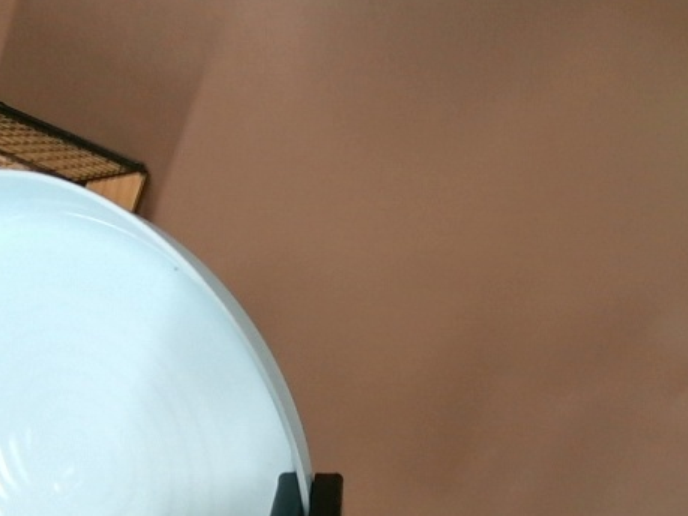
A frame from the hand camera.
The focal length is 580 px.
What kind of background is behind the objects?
A plain brown surface

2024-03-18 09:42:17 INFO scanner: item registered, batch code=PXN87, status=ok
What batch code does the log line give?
The batch code is PXN87.

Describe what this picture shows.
A shiny white round dish, partly out of frame, is next to two dark gripper tips, with a woven-looking item with a dark edge behind it and a plain brown background.

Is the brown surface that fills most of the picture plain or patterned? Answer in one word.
Plain

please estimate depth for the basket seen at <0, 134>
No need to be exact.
about 19 inches

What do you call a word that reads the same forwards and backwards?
A palindrome

